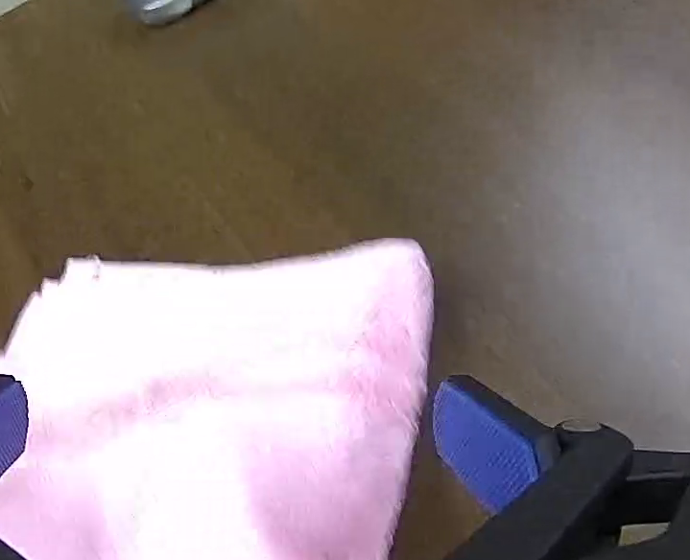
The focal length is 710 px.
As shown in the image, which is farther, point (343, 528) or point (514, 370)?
point (514, 370)

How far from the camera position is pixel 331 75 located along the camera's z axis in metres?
0.370

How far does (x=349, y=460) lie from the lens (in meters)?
0.221

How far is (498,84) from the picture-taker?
344 mm

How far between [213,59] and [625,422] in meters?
0.299

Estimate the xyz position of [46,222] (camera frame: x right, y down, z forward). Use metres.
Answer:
(-0.148, -0.027, 0.336)

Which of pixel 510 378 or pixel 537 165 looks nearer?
pixel 510 378

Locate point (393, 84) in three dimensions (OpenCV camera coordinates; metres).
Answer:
(0.026, -0.098, 0.356)

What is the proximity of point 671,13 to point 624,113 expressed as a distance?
98 mm

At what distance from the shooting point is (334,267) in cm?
27.9

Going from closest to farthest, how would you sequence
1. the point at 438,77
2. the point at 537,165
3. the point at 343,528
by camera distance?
1. the point at 343,528
2. the point at 537,165
3. the point at 438,77

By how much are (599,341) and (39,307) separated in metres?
0.230

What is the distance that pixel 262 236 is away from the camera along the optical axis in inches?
12.08

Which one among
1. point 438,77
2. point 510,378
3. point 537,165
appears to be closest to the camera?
point 510,378

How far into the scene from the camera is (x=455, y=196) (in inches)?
11.93

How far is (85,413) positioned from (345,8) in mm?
284

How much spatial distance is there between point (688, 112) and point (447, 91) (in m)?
0.121

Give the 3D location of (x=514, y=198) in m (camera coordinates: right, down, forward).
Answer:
(0.072, -0.034, 0.298)

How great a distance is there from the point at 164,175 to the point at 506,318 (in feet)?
0.595

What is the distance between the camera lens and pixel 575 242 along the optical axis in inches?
10.93

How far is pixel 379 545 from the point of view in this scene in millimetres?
208

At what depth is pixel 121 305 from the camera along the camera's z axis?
0.947 ft

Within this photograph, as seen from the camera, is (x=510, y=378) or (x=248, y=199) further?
(x=248, y=199)
